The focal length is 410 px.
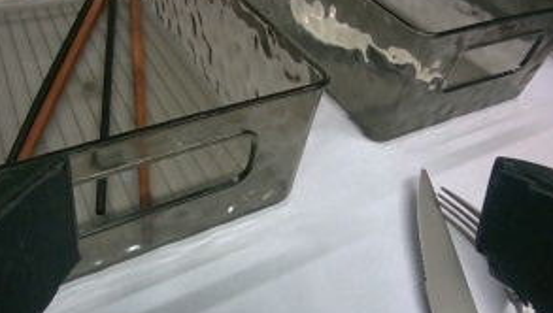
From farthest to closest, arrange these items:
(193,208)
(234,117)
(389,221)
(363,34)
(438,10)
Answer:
(438,10)
(363,34)
(389,221)
(193,208)
(234,117)

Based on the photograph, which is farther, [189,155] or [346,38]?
[346,38]

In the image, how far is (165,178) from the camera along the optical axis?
216 millimetres

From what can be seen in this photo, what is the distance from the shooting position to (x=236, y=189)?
0.613 ft

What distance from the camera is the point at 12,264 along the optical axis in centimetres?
6.1

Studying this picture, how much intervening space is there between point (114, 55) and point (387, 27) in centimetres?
18.4

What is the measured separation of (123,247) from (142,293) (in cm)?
2.1

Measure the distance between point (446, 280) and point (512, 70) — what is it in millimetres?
170

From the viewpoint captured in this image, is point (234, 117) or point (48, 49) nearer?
point (234, 117)

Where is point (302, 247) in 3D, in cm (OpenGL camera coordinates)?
(1.2, -4.5, -20.2)

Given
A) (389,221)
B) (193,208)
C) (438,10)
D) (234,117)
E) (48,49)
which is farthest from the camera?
(438,10)

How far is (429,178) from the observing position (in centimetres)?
24.2

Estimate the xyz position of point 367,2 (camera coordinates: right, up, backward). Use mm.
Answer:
(50, 86, -234)

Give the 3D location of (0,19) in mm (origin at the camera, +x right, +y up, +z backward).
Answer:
(-211, 105, -293)

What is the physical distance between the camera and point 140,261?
181mm

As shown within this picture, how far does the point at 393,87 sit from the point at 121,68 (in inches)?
6.99

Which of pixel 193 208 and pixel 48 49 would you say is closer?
pixel 193 208

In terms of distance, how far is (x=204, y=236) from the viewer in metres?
0.196

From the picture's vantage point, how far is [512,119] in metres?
0.310

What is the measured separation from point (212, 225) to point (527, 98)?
27.3cm

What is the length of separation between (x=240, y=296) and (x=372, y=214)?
0.087 m

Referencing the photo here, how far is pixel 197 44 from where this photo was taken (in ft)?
0.908

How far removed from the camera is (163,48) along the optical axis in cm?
29.8
